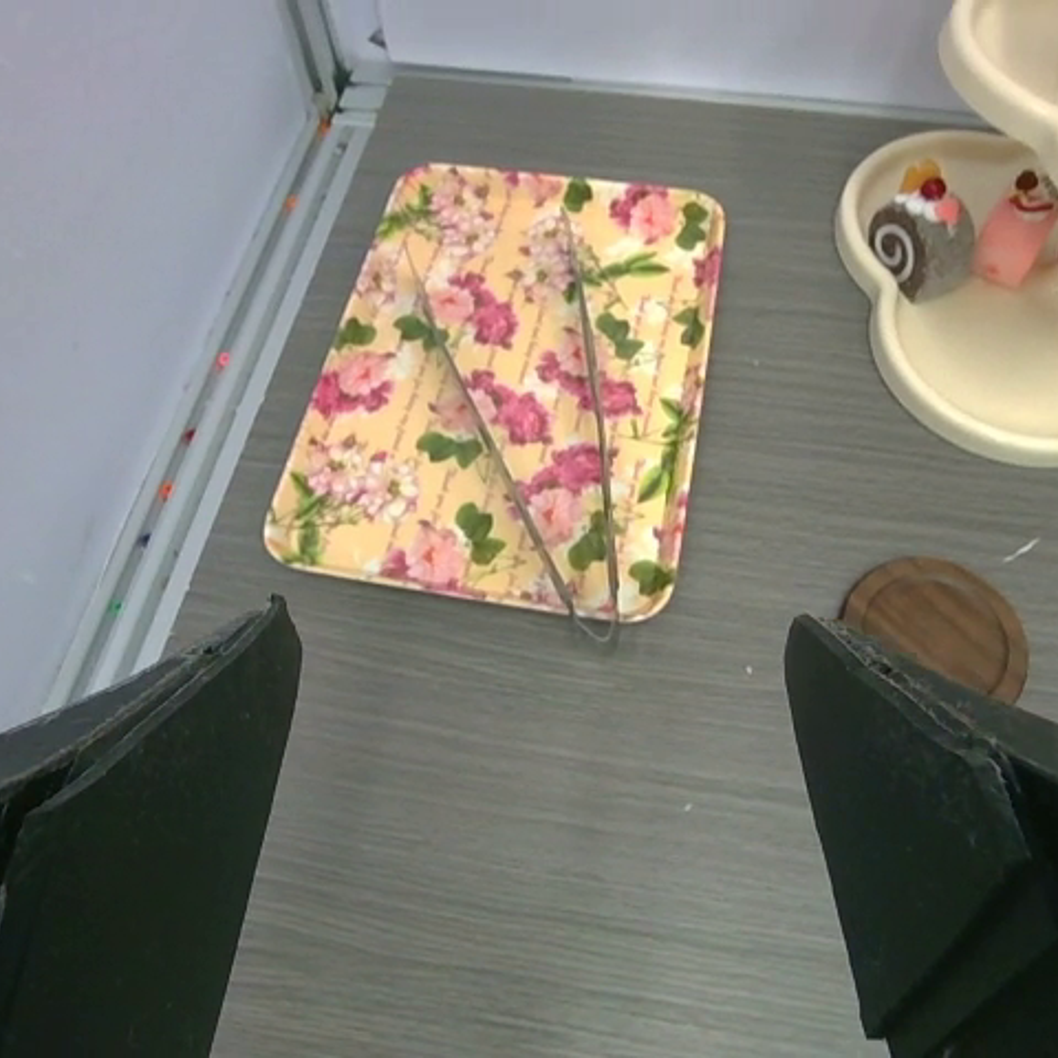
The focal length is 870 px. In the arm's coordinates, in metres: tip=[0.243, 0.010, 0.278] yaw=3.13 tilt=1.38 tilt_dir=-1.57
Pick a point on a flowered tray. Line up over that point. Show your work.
Flowered tray: at (391, 497)
Where the gripper would land: (575, 864)
Gap right in the image ~ -0.097 m
Gap up in the image ~ 0.186 m
Image right, in the arm's axes = (cos(yaw), sin(yaw)) = (cos(3.13), sin(3.13)) = (-1.000, 0.012)
Image up, in the arm's axes = (-sin(yaw), cos(yaw)) = (-0.012, -1.000)
Move = gap right * image right + gap up * image up = -0.097 * (-1.000, 0.012) + 0.186 * (-0.012, -1.000) = (0.095, -0.187) m
Goal = tip + move = (0.243, 0.010) + (0.095, -0.187) = (0.338, -0.177) m
Distance to move = sqrt(0.095**2 + (-0.187)**2) = 0.210 m
Lined up before moving (within 0.02 m)? 0.210 >= 0.02, so no
